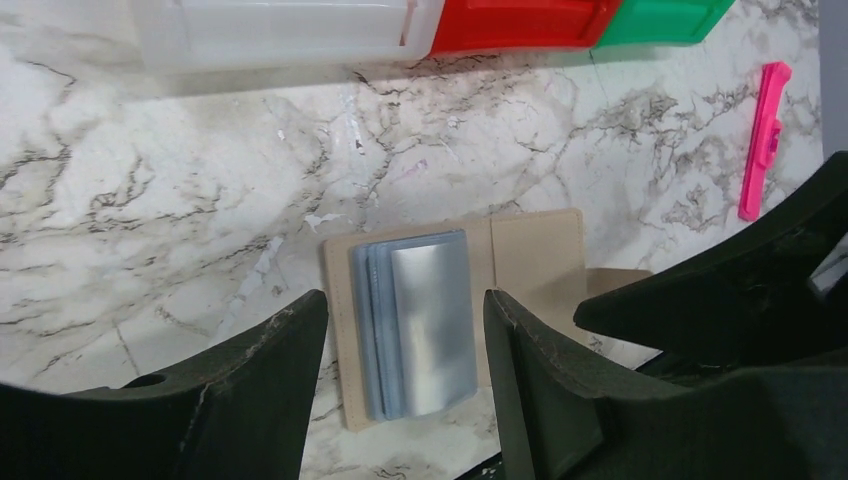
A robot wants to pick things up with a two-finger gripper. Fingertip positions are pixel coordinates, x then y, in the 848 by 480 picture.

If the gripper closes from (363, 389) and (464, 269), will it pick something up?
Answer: No

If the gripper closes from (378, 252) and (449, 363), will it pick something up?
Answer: No

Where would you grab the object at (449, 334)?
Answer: [[340, 326], [482, 315]]

